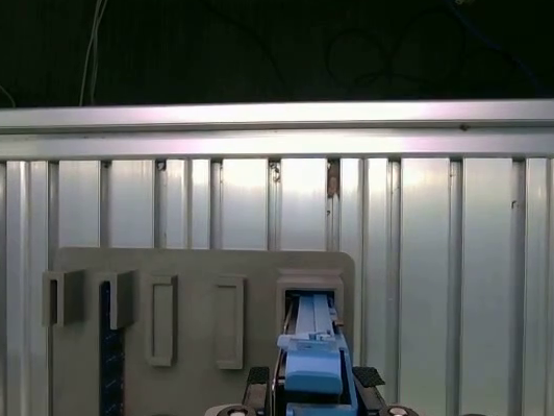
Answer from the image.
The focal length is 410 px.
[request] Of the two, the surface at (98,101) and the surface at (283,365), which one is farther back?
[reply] surface at (98,101)
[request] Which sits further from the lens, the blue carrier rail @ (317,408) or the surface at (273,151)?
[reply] surface at (273,151)
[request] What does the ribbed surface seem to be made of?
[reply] It looks like bare metal, probably aluminium.
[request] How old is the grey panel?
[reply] Can't tell from the photo.
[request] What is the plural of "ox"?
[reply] Oxen.
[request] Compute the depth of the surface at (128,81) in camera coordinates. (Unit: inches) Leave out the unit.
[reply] 44.6
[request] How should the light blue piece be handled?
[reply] Grip it gently and pull it straight along its slot so it doesn't jam.
